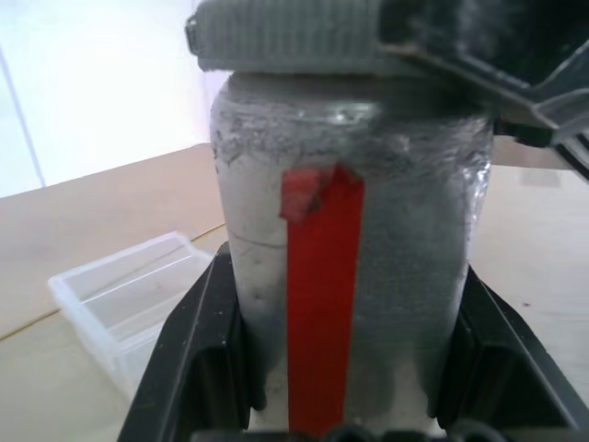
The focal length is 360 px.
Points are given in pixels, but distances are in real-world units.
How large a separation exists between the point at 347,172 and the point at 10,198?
0.632 m

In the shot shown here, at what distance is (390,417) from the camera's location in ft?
0.214

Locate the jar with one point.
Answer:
[350,258]

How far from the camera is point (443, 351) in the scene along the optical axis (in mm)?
63

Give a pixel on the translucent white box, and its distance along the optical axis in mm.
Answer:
(130,295), 231 mm

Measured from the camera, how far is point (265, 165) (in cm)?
5.8

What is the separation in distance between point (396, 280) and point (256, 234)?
0.076 ft

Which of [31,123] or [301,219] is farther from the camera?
[31,123]

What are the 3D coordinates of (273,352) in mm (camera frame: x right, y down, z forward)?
(-4, 22, 63)

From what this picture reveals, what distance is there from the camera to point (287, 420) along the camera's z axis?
6.8cm

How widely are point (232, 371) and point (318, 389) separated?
1.5 centimetres

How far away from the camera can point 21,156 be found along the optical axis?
54.5cm

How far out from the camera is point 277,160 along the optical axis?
5.7 centimetres

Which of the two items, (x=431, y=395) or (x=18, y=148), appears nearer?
(x=431, y=395)

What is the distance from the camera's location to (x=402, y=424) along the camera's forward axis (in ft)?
0.219

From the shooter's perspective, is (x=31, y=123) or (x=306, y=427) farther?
(x=31, y=123)

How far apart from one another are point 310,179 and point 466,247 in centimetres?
2.7

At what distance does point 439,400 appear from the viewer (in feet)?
0.222

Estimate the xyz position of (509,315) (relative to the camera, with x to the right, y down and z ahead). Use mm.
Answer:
(38, 17, 64)
